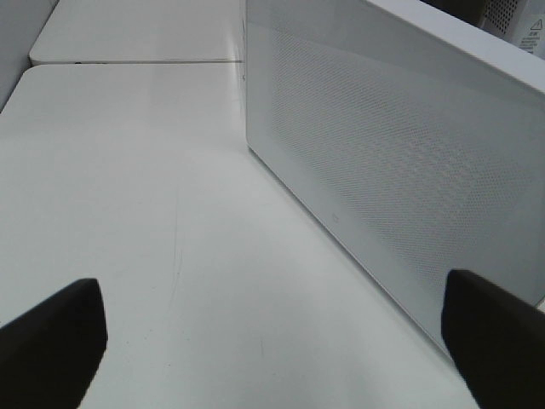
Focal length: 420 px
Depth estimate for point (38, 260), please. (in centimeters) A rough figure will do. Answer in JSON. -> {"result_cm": 44}
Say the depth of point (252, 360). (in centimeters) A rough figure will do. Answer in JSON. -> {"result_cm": 38}
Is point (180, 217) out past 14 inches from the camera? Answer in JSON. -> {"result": true}
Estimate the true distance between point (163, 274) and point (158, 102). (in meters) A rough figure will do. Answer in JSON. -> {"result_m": 0.31}
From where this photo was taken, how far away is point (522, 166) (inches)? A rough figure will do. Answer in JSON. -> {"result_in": 10}
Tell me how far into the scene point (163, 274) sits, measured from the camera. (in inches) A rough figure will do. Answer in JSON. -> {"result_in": 17}
